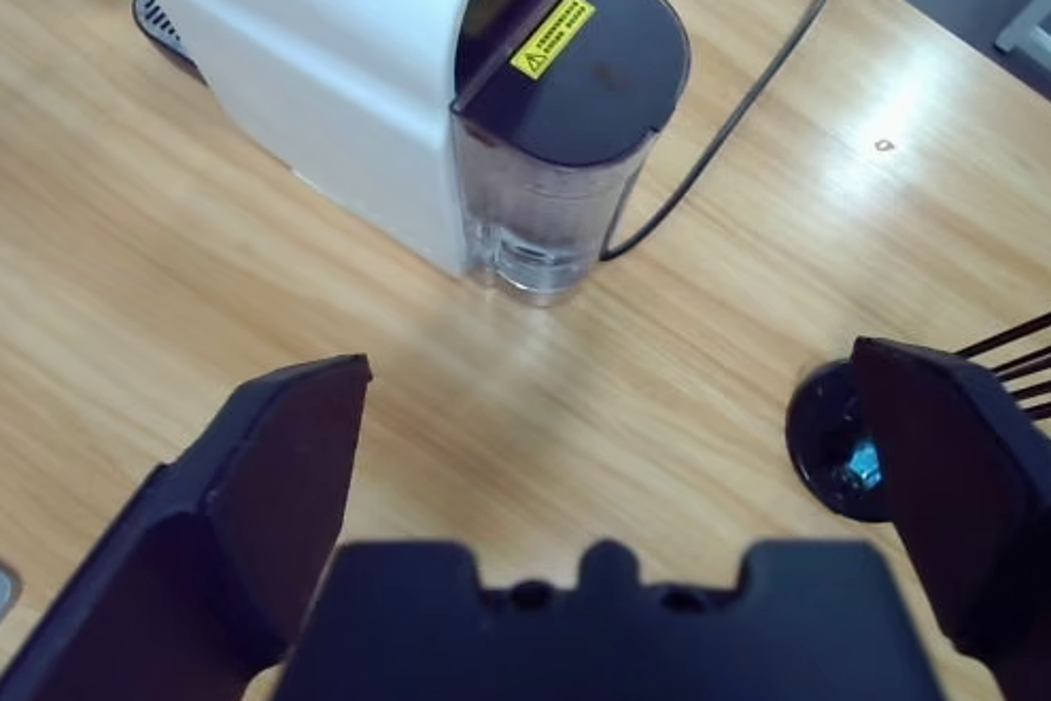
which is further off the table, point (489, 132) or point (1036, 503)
Point (1036, 503) is higher.
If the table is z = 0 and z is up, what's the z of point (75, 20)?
It's 0 mm up.
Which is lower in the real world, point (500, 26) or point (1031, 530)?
It's point (500, 26).
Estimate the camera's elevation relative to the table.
It's 387 mm up.
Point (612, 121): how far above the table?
Its height is 167 mm.
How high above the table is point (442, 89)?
Its height is 173 mm.
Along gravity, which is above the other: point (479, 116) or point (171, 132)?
It's point (479, 116).
